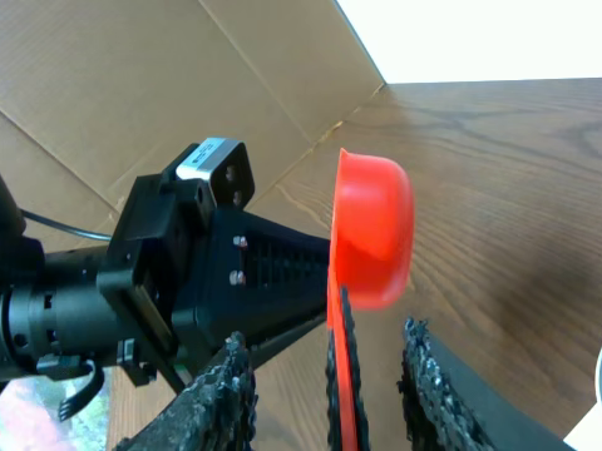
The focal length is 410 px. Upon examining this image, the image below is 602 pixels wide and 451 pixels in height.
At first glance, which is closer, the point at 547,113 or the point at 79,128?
the point at 547,113

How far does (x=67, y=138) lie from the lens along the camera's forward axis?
741mm

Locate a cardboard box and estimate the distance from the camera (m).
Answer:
(167, 75), 0.764 m

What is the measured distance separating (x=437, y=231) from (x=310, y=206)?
292 millimetres

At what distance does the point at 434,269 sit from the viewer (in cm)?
43.3

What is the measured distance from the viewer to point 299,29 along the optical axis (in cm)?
81.9

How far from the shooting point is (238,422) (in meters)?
0.090

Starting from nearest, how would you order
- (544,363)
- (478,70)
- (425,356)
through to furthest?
1. (425,356)
2. (544,363)
3. (478,70)

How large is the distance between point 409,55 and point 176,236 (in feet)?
2.433

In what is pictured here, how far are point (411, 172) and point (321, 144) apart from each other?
341 millimetres

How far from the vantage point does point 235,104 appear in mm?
821

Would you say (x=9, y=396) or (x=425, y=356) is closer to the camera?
(x=425, y=356)

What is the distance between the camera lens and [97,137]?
0.757 m

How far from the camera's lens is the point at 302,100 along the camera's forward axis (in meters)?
0.867

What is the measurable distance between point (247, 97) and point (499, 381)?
691 mm

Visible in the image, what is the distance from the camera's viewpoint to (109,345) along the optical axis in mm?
170

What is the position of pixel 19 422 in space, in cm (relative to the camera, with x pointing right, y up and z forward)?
(-61.9, -43.5, 90.9)

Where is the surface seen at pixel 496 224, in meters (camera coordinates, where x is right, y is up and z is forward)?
(0.207, 0.001, 0.424)
